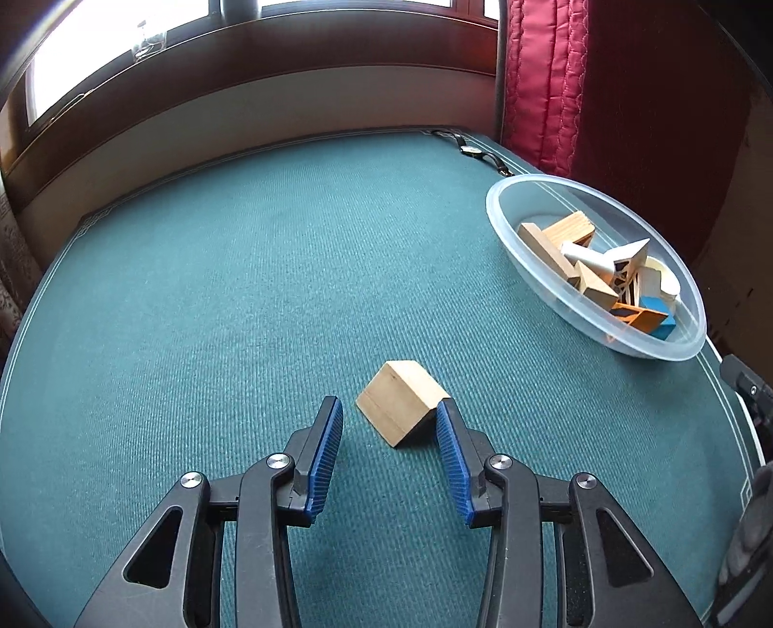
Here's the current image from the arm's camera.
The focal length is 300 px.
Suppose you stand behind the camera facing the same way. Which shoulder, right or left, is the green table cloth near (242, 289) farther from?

right

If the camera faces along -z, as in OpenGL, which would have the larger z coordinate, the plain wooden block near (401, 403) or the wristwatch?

the plain wooden block

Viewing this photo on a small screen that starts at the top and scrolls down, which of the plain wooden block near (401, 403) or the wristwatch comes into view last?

the plain wooden block

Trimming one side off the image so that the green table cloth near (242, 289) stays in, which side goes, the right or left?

right

